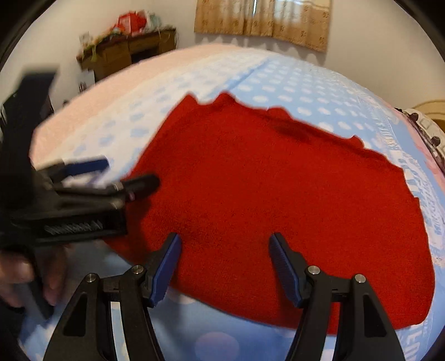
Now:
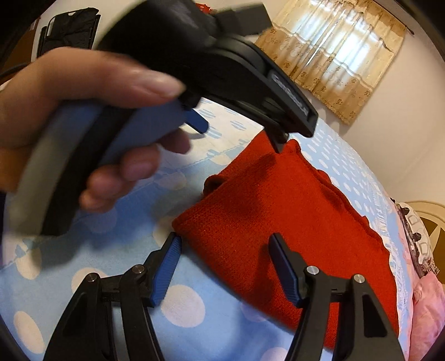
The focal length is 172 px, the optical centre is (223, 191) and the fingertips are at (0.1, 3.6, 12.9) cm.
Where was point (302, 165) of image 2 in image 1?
[242, 114]
